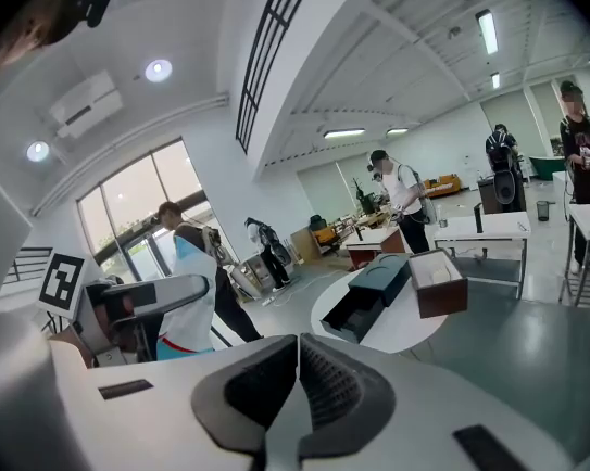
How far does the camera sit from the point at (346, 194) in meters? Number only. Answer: 5.91
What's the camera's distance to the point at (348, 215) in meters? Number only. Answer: 5.82
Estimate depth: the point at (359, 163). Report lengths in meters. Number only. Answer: 6.19
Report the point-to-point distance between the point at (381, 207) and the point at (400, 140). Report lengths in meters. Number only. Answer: 2.91
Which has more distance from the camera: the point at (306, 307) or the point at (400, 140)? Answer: point at (400, 140)
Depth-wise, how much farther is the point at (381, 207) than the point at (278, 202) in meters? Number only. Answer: 0.85
